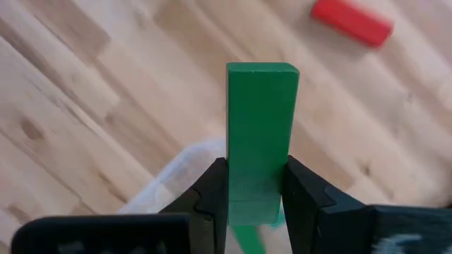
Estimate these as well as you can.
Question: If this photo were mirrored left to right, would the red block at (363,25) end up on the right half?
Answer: no

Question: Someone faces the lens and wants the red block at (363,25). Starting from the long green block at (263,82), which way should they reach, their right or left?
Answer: left

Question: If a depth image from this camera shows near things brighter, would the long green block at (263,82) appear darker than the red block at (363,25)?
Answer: no

